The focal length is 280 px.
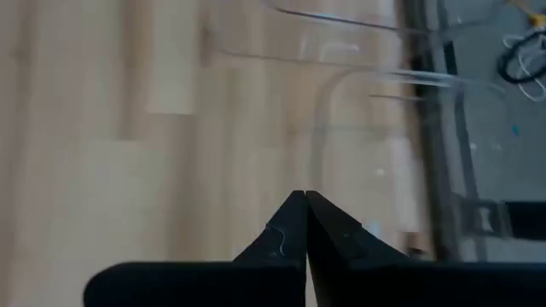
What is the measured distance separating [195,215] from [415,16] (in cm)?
34.9

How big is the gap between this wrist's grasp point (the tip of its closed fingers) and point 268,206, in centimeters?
15.8

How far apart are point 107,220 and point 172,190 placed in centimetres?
5.6

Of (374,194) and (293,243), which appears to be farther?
(374,194)

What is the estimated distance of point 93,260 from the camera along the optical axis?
22.0cm

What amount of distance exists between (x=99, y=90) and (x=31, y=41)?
68 millimetres

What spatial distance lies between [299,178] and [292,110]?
0.071 metres

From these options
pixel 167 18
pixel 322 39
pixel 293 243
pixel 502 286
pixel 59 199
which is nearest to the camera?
pixel 502 286

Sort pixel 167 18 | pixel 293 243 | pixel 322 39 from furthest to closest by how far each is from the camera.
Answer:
pixel 322 39 → pixel 167 18 → pixel 293 243

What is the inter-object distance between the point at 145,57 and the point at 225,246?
190mm

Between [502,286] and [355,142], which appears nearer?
[502,286]

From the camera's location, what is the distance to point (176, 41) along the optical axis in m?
0.268

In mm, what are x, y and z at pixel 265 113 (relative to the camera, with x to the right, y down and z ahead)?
(-10, -42, 278)

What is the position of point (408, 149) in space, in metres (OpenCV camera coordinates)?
(0.151, -0.006, 0.314)

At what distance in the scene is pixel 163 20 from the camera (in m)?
0.269

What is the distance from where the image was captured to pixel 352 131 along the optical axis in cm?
30.0

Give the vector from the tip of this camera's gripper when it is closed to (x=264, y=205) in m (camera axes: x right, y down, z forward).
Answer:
(-0.021, 0.029, 0.153)

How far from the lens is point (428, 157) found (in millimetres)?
317

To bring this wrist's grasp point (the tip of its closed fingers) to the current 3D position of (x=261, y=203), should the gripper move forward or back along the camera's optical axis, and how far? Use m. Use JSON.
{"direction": "forward", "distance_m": 0.153}

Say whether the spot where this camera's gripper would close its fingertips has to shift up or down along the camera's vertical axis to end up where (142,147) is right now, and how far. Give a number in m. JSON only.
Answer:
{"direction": "up", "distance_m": 0.025}

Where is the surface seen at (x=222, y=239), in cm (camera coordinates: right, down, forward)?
(-4.7, 7.5, 24.8)

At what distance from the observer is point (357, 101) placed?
0.308 m

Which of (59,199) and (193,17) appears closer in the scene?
(59,199)

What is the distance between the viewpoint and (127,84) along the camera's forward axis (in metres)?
0.250

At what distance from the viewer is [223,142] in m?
0.263

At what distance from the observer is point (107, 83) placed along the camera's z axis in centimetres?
24.6

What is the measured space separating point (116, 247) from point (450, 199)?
1.081ft
